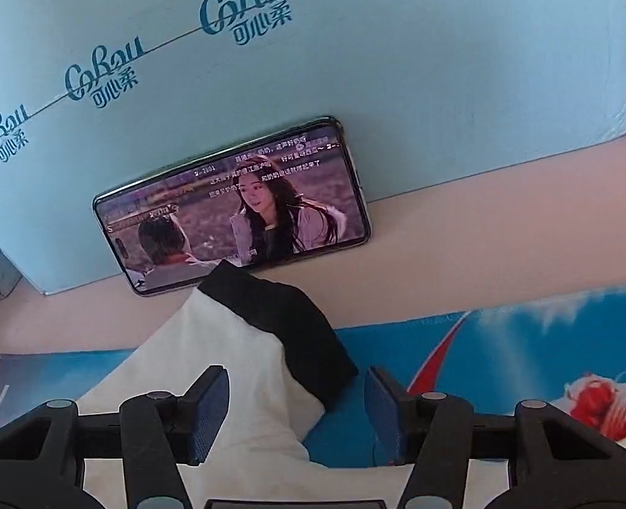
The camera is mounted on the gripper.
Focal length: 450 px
**Question:** How big is the depth gap between the spot at pixel (434, 199) and the counter at (523, 239) (inches)?
**Answer:** ~1.8 inches

**Question:** How big is the depth gap between the spot at pixel (347, 177) and the spot at pixel (172, 482) (inches)?
**Answer:** ~7.3 inches

**Question:** From this vantage point, how far off is the printed mat at (523, 343) (inches)?
**Answer:** ~7.3 inches

